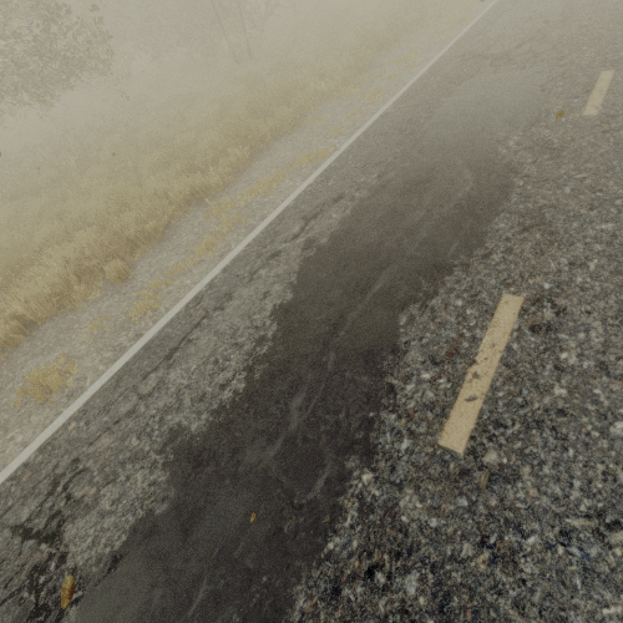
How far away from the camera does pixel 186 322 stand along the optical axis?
477cm

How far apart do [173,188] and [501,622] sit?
24.1ft

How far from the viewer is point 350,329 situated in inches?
146

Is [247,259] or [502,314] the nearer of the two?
[502,314]

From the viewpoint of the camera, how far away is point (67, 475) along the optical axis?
3747 mm

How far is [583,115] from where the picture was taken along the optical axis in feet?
16.1

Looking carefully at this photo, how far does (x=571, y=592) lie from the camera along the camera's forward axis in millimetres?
2002

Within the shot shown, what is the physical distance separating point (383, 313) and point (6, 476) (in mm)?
3830

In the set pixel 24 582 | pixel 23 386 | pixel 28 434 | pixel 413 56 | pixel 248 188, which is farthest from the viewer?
pixel 413 56

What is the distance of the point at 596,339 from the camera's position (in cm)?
283

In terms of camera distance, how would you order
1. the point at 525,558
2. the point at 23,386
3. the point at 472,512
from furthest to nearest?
the point at 23,386 > the point at 472,512 > the point at 525,558

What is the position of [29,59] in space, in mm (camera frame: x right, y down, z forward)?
(-6866, -6206, 10036)

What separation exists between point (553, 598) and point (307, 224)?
4.44 metres

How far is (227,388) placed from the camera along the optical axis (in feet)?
12.4

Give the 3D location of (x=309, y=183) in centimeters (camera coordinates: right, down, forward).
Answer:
(-1, -205, 627)

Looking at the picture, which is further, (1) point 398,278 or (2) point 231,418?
(1) point 398,278

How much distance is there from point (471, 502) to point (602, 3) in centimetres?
1060

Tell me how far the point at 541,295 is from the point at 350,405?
186cm

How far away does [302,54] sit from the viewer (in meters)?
11.6

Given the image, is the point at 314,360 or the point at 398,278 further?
the point at 398,278

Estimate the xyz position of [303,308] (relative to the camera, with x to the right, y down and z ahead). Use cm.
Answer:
(-7, -4, 417)

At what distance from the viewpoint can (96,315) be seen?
230 inches

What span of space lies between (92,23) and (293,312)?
10.5 metres
